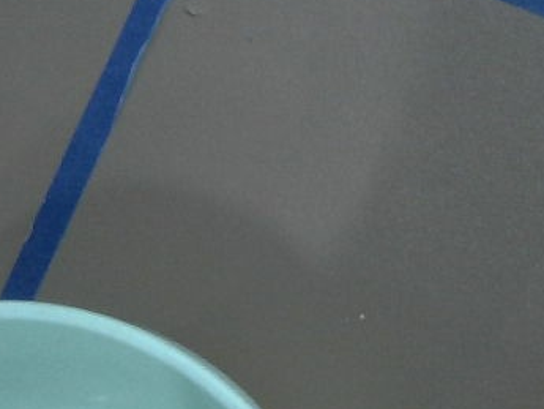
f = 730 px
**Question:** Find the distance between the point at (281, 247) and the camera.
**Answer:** 189 mm

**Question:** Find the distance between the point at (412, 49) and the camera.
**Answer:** 183 mm

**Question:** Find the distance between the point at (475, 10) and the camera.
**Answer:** 180 mm

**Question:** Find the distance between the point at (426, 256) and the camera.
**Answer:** 180 mm

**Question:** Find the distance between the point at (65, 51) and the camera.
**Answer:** 205 mm

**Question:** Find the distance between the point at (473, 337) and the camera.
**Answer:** 177 mm

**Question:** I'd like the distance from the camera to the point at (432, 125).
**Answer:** 182 mm

